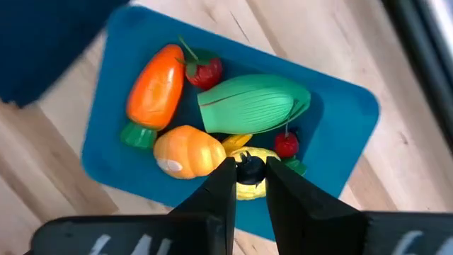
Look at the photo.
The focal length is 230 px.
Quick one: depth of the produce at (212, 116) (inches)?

7.0 in

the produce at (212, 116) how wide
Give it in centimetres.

4.7 cm

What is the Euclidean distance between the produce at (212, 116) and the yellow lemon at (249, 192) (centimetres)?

6.7 cm

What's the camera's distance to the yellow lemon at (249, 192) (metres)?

0.183 m

